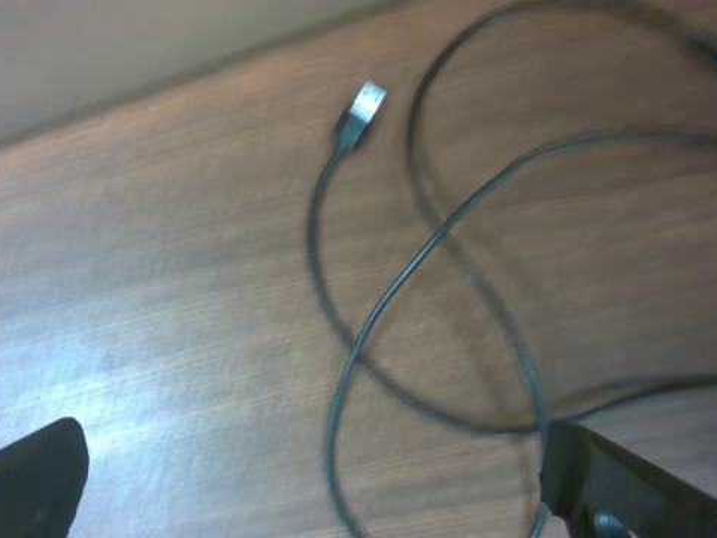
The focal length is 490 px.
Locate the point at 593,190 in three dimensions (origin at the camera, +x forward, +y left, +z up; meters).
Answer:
(0.236, -0.110, 0.037)

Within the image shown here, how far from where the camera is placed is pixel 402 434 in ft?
0.740

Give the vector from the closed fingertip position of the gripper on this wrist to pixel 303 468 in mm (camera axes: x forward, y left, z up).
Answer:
(132, 19, -59)

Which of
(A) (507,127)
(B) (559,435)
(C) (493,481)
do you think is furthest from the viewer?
(A) (507,127)

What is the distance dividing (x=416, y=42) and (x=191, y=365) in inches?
7.96

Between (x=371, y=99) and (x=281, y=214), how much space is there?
0.243ft

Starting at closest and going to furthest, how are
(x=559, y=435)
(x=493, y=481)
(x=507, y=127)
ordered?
(x=559, y=435)
(x=493, y=481)
(x=507, y=127)

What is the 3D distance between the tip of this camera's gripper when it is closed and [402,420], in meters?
0.139

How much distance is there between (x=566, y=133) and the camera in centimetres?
24.1

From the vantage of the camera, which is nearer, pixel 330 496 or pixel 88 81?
pixel 330 496

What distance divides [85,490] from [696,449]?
0.930 feet

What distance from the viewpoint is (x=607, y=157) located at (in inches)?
9.35

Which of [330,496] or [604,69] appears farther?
[604,69]

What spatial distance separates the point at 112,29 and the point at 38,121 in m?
0.084

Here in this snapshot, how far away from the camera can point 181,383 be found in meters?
0.237

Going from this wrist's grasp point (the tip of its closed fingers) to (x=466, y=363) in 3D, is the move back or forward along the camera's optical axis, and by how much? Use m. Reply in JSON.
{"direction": "forward", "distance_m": 0.134}

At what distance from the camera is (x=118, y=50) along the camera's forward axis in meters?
0.240

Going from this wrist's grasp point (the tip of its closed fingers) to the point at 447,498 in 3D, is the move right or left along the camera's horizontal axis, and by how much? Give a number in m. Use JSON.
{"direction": "right", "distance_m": 0.047}

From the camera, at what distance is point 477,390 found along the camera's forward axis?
0.741 ft

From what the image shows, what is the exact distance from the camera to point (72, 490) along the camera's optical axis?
8.5 cm

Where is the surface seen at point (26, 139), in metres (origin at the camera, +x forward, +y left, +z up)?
(0.266, 0.194, 0.075)

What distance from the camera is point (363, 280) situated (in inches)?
9.36

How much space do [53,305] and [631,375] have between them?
288 mm

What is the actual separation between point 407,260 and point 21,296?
0.209m

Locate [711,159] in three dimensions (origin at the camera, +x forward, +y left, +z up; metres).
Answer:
(0.234, -0.162, 0.051)

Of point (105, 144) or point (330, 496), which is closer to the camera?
point (330, 496)

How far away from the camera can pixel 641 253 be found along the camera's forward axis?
0.754 ft
